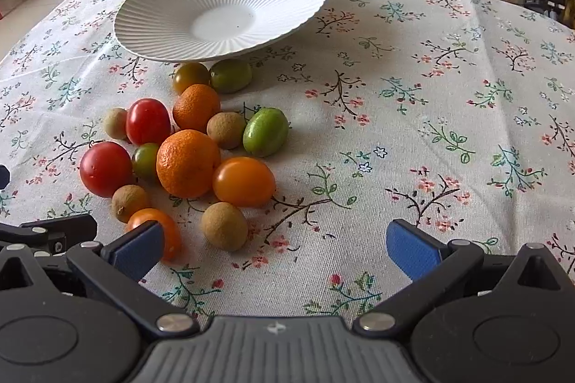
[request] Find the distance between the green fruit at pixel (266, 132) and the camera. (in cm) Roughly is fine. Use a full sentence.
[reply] Looking through the camera, the green fruit at pixel (266, 132) is about 22 centimetres away.
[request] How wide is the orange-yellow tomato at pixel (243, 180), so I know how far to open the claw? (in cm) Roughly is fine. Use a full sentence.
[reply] The estimated width of the orange-yellow tomato at pixel (243, 180) is 4 centimetres.
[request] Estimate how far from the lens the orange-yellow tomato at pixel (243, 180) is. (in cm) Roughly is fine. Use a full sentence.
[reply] In this image, the depth of the orange-yellow tomato at pixel (243, 180) is roughly 20 centimetres.
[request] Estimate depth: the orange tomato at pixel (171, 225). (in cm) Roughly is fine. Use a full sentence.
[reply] Seen from the camera, the orange tomato at pixel (171, 225) lies at a depth of 19 centimetres.
